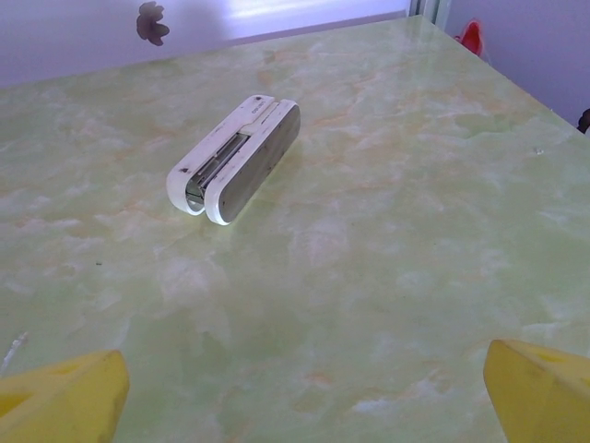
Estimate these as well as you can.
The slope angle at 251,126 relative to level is 3°.
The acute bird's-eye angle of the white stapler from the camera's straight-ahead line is 31°.
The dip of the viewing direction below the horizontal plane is 49°.
